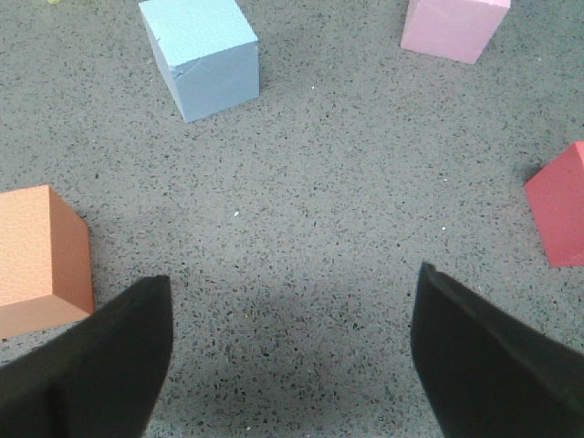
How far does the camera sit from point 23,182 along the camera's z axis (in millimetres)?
302

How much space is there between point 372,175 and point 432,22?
0.130 metres

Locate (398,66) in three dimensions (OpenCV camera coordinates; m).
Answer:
(0.086, -0.108, 0.368)

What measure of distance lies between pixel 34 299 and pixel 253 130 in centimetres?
18.0

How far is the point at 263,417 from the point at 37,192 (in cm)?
17.1

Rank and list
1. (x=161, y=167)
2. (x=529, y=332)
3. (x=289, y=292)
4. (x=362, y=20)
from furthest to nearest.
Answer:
(x=362, y=20)
(x=161, y=167)
(x=289, y=292)
(x=529, y=332)

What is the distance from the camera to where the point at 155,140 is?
323mm

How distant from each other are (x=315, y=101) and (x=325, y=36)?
0.069m

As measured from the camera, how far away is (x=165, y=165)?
315mm

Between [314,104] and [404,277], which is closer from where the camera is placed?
[404,277]

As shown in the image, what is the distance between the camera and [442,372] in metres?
0.097

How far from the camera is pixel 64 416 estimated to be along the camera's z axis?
0.223ft

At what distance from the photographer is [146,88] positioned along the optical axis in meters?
0.343

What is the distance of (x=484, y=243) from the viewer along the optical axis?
1.000ft

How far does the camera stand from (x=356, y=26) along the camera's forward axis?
0.384 metres

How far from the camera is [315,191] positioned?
1.029 ft

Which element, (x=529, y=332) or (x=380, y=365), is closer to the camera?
(x=529, y=332)

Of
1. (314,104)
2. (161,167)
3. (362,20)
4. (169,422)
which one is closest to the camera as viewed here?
(169,422)

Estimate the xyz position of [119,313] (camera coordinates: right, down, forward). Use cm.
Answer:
(-3.4, 2.3, 8.9)

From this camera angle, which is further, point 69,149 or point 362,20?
point 362,20

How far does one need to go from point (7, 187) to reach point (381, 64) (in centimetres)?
29.0

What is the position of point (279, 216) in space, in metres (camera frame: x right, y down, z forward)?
(-0.009, 0.012, 0.304)

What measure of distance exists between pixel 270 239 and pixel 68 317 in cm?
12.5
